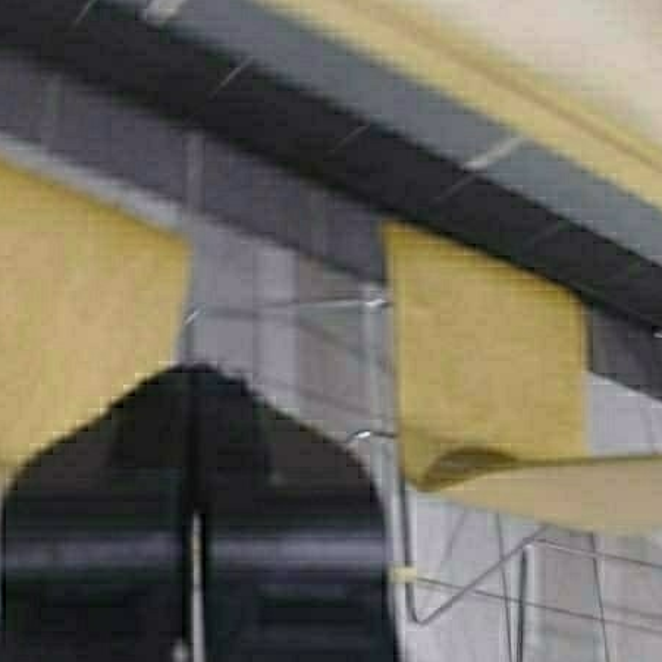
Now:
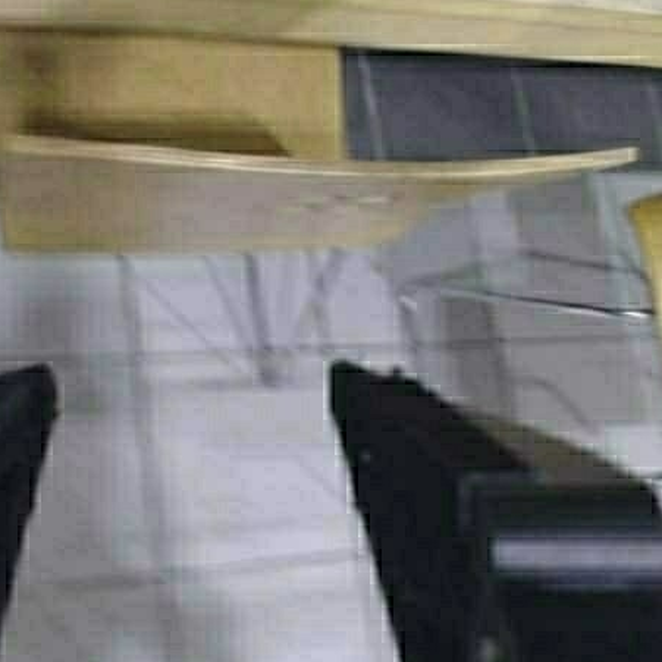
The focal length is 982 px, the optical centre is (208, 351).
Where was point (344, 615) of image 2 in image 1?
out of view
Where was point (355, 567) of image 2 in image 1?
out of view
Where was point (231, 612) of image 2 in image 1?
out of view
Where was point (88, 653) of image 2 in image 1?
out of view
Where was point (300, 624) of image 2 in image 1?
out of view
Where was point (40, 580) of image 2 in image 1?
out of view
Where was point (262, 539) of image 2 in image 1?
out of view
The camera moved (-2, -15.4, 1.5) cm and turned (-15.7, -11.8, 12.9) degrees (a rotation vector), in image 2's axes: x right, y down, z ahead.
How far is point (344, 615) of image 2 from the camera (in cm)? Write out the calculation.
In image 1: out of view, so can't triangulate
Depth ≈ 130.4 cm
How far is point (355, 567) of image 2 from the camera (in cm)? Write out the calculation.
In image 1: out of view, so can't triangulate
Depth ≈ 132.4 cm
